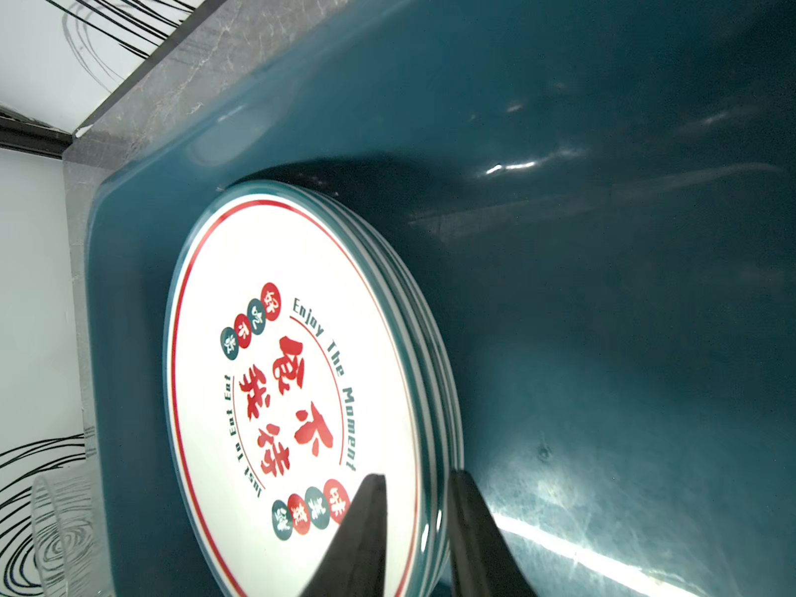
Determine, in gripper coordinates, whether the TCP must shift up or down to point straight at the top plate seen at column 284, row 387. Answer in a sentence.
In the tool frame, the vertical direction toward the top plate seen at column 284, row 387 is down.
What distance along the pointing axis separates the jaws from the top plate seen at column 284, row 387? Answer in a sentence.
Projected onto the approach axis, the distance from the fingertips to the top plate seen at column 284, row 387 comes to 7 cm.
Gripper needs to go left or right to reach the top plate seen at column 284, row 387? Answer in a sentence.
Relative to my fingers, the top plate seen at column 284, row 387 is on my left.
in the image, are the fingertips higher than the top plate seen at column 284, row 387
No.
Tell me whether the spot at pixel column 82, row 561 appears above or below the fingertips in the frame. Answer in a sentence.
In the frame, the spot at pixel column 82, row 561 is below the fingertips.
